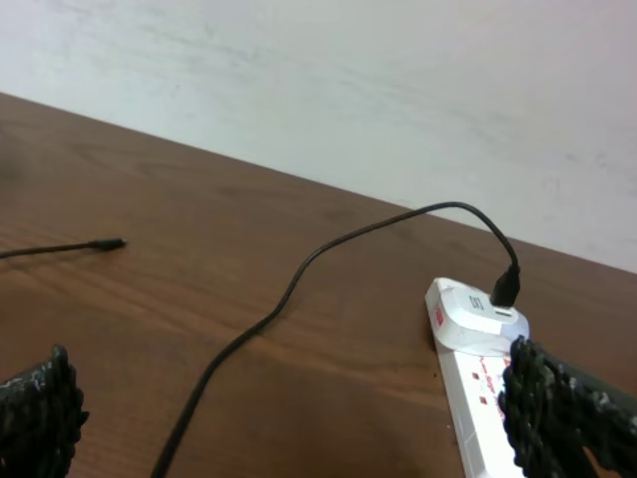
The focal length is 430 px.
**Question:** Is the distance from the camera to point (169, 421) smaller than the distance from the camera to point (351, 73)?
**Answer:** yes

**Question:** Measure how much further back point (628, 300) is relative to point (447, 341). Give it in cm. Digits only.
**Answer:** 19.5

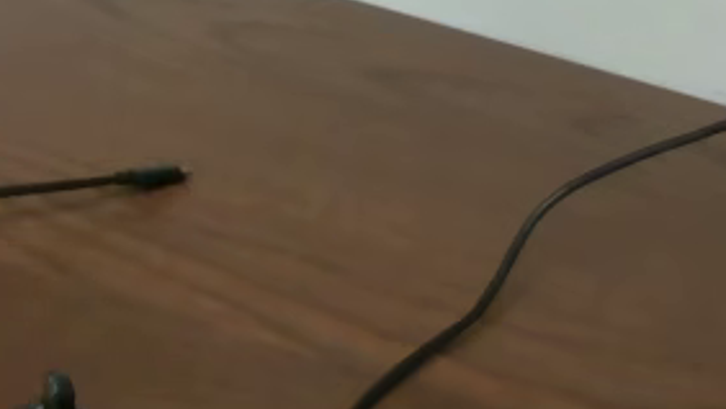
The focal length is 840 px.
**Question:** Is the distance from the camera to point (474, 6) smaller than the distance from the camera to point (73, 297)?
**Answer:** no

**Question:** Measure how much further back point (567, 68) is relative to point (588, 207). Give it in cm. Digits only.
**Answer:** 13.9

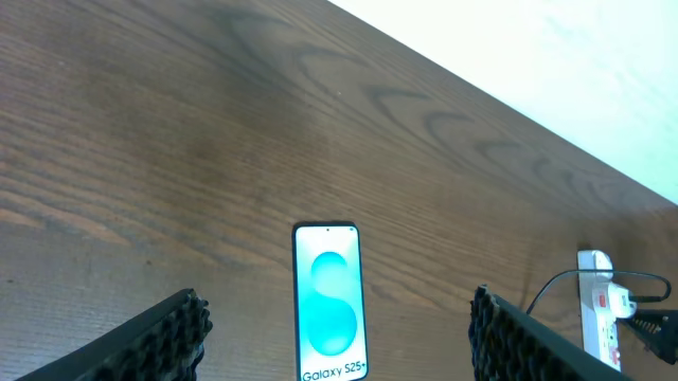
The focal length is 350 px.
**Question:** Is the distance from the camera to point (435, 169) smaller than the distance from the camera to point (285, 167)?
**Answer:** no

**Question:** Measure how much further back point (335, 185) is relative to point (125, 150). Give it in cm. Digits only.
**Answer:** 9.2

